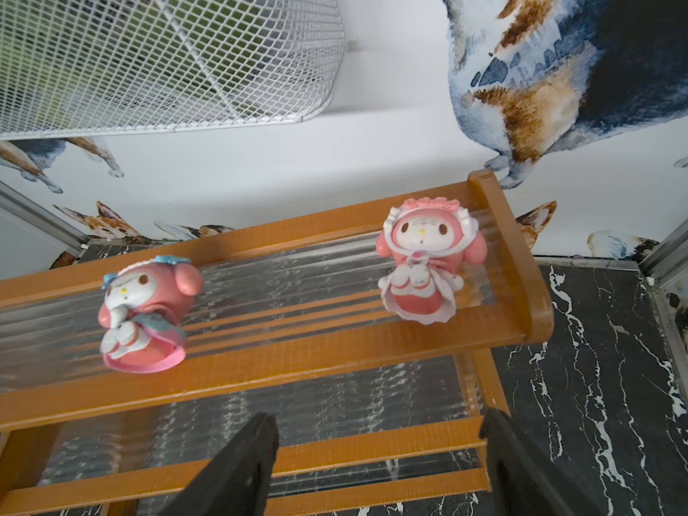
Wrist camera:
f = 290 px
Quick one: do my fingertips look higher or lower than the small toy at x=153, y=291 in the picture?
lower
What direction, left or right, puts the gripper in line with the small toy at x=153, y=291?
left
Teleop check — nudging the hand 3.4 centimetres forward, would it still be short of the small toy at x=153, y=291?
yes
